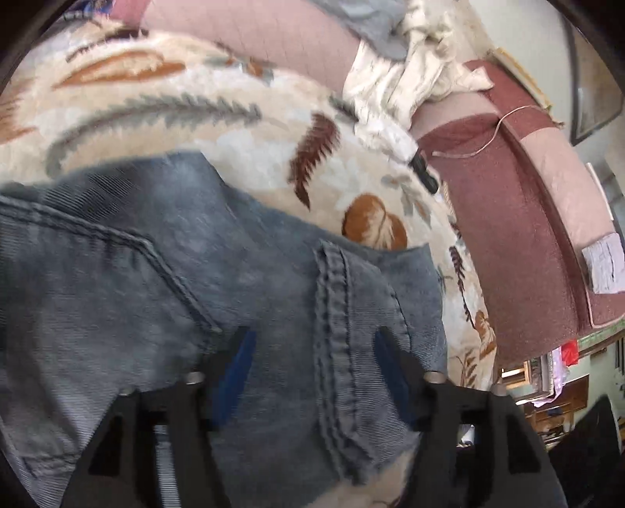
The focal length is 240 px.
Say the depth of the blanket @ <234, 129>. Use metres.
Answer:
0.214
